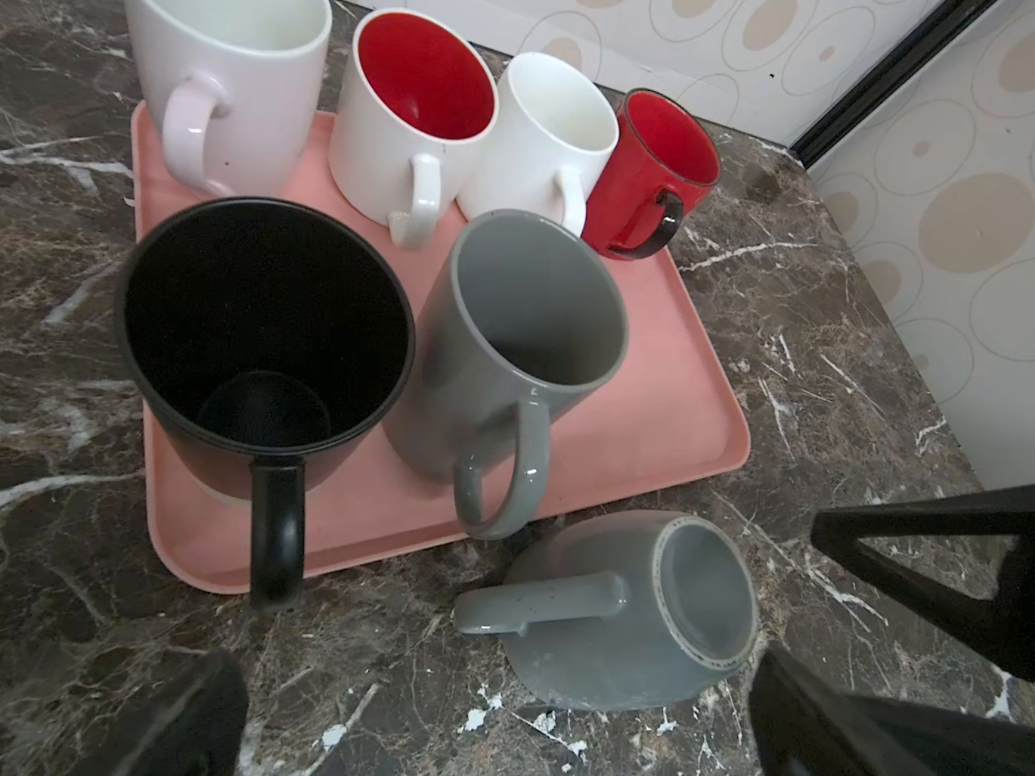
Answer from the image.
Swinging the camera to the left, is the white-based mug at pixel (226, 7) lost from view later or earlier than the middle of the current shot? later
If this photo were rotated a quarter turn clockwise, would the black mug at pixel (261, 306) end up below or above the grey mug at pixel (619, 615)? above
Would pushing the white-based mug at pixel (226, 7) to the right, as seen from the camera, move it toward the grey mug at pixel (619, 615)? yes
